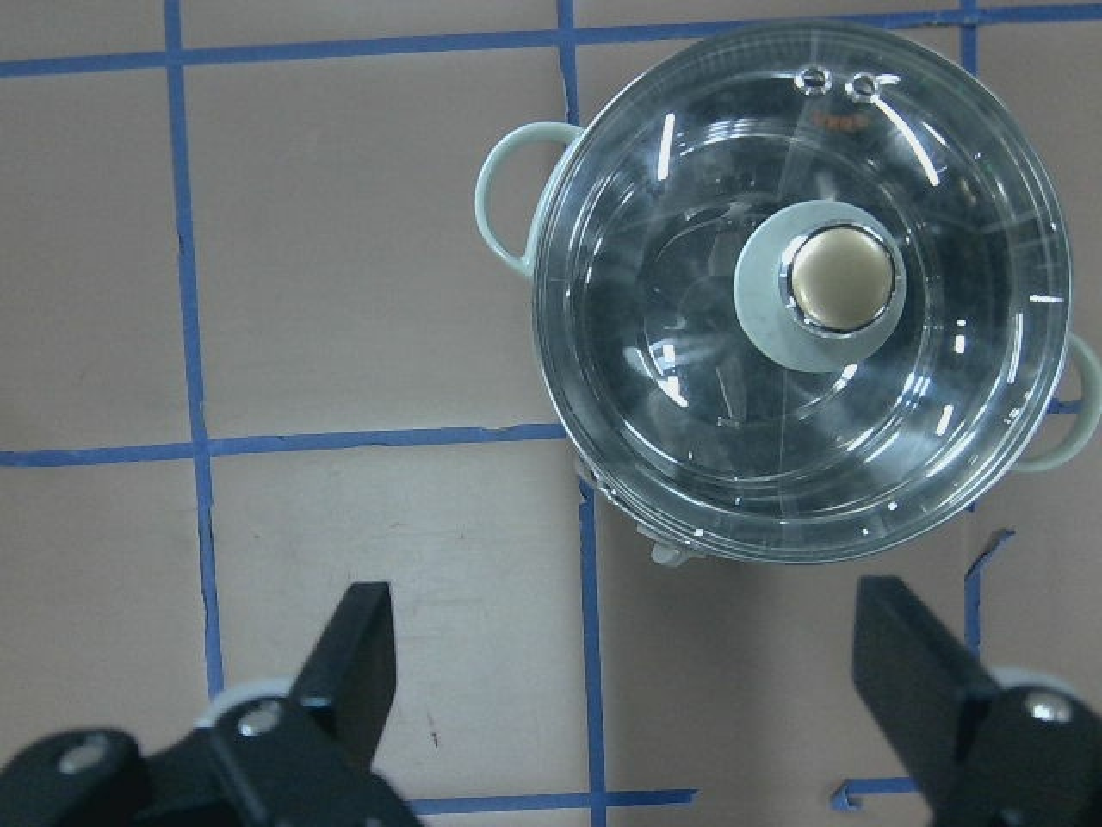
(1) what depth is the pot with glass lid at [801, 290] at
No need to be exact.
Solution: 301 millimetres
